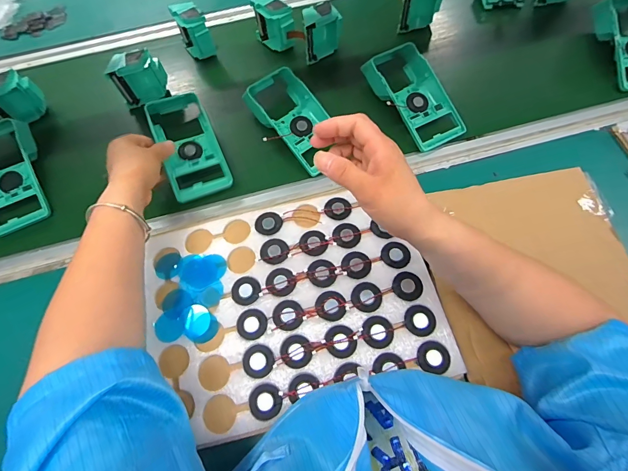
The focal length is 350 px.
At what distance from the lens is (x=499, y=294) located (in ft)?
1.074

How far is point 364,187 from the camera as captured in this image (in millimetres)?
284

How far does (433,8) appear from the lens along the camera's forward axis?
63.9cm

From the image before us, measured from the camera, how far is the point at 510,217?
18.88 inches

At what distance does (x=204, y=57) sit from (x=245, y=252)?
0.430 metres

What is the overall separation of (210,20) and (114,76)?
25.6 cm

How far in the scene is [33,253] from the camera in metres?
0.501

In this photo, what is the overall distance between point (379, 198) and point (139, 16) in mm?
800

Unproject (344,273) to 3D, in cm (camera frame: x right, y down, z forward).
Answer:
(3.5, 4.4, 40.3)

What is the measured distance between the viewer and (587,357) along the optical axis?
0.282 meters

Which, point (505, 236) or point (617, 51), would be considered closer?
point (505, 236)

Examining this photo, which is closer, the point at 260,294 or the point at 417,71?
the point at 260,294

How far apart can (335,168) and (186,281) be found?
9.21 inches

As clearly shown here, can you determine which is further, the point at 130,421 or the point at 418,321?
the point at 418,321

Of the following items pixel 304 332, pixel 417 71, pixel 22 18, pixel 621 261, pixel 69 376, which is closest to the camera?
pixel 69 376

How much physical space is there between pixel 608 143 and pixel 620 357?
0.381 m

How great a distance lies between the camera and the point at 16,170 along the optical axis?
0.527 metres

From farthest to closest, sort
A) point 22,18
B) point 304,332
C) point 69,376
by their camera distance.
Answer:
point 22,18
point 304,332
point 69,376

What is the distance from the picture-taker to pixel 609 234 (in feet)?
1.481

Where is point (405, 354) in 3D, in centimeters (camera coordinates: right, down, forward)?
(9.7, 12.6, 36.7)

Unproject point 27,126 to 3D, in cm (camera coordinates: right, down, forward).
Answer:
(-47.4, -18.0, 56.6)

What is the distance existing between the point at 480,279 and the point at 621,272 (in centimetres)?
25.7

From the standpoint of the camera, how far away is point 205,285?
1.333 feet
